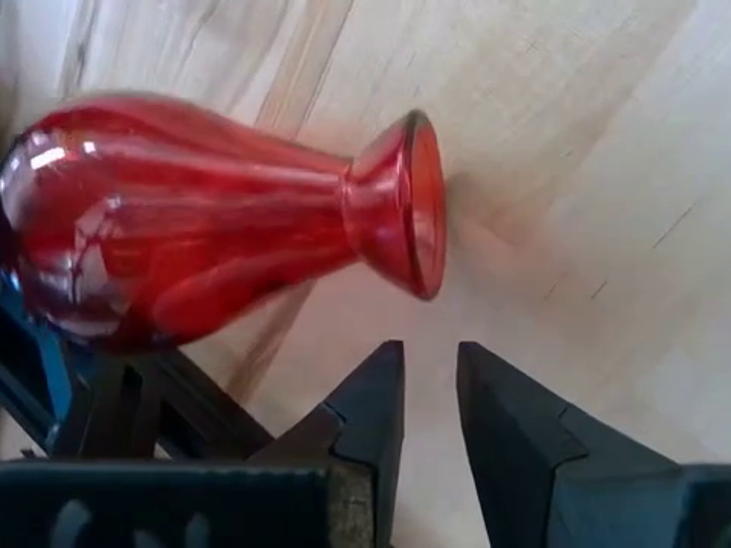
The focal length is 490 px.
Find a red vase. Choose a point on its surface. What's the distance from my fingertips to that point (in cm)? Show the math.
Where the fingertips would meet: at (437, 364), depth ~ 11.0 cm
Red vase: at (177, 213), depth ~ 10.8 cm
Forward = object depth - fingertip depth = 10.8 - 11.0 = -0.2 cm
Right of the fingertips ~ -5.7 cm
Down from the fingertips ~ -3.3 cm
Total distance = sqrt(forward**2 + right**2 + down**2) = sqrt((-0.2)**2 + (-5.7)**2 + (-3.3)**2) = 6.6 cm
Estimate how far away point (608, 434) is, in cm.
6.5
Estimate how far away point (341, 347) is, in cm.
16.1
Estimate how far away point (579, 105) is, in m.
0.118
